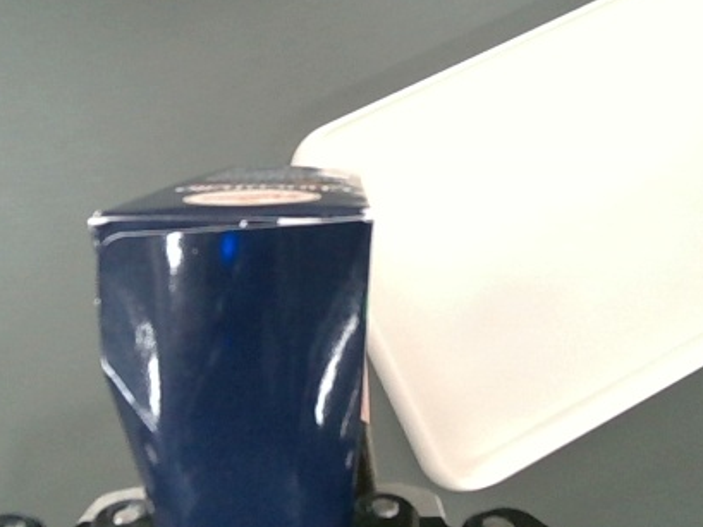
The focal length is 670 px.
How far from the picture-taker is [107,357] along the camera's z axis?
0.10 m

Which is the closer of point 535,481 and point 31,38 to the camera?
point 31,38

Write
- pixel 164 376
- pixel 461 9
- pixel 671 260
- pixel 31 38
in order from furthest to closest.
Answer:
1. pixel 671 260
2. pixel 461 9
3. pixel 31 38
4. pixel 164 376

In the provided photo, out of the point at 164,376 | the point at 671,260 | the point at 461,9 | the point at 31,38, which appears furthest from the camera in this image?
the point at 671,260

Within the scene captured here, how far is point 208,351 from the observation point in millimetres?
94

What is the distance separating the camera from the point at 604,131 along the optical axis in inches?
18.40

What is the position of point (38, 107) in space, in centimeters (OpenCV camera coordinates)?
(-19.2, -9.6, 39.6)

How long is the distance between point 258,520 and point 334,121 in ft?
1.16

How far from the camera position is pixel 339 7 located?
16.82 inches

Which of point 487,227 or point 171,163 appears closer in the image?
point 171,163

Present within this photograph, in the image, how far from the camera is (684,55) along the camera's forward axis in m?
0.47

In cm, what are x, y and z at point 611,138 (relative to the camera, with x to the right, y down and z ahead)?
(18.0, -8.8, 46.9)

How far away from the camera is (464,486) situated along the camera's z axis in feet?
1.50

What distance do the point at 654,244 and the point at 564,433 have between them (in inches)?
5.78

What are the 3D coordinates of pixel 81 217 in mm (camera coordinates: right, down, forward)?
(-168, -29, 405)

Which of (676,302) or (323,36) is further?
(676,302)

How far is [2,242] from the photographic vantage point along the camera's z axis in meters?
0.40

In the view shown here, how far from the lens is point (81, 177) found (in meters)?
0.40

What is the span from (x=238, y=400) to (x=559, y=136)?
412mm

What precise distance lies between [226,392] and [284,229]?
0.03 m

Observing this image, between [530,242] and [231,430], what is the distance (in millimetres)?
391

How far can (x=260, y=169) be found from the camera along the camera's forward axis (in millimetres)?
425
